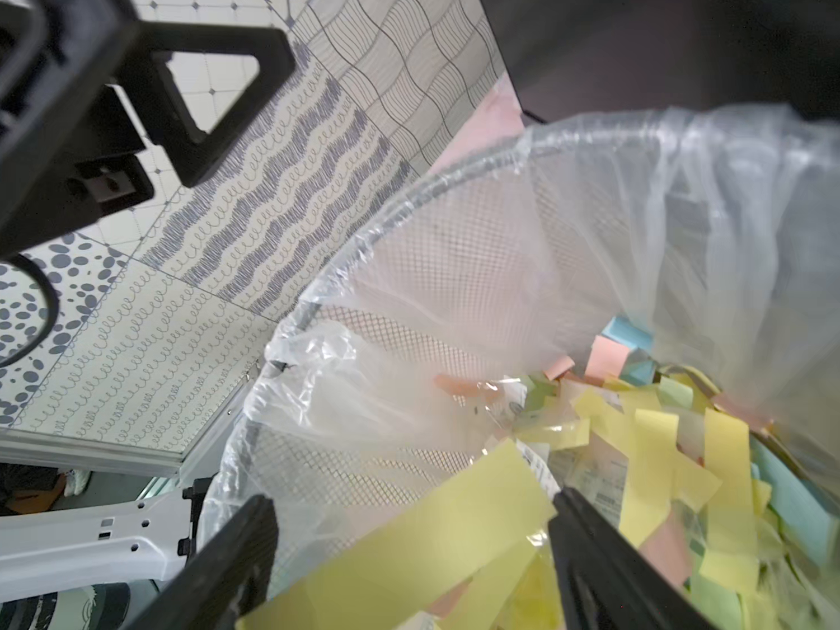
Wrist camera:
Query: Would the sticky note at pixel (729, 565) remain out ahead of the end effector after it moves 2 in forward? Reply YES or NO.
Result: NO
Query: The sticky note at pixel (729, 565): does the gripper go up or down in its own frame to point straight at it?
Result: down
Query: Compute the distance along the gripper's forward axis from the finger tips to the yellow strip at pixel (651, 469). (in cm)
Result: approx. 7.2 cm
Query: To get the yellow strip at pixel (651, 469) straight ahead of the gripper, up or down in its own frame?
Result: down
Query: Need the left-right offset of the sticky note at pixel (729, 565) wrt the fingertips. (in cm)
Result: right: 13.7 cm
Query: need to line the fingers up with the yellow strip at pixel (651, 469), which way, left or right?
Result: right
